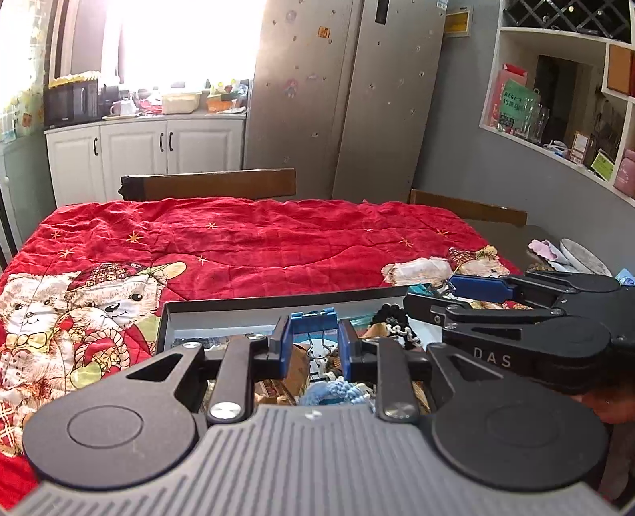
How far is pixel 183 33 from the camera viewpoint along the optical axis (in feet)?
4.755

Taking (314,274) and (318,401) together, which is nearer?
(318,401)

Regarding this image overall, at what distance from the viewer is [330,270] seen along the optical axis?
416 mm

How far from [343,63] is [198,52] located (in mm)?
1133

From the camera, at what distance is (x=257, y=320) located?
30.4cm

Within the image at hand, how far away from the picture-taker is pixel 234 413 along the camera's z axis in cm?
6.0

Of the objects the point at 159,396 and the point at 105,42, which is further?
the point at 105,42

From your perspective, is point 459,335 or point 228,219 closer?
point 459,335

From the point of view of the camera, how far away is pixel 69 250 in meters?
0.351

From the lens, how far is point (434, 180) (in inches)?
57.89

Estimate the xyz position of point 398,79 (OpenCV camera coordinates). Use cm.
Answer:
(40.2, -87.3, 123.5)

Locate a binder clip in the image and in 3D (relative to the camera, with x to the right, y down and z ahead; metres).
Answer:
[312,320], at (-0.003, 0.032, 0.151)

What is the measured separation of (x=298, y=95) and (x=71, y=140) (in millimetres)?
1414

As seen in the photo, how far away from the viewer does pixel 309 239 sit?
0.481 m

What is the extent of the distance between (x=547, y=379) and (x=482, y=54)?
153.0cm

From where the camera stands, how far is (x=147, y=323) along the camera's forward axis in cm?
28.4

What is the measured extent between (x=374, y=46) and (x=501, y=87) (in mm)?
610

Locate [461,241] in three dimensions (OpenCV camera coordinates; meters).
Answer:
(0.298, -0.034, 0.567)
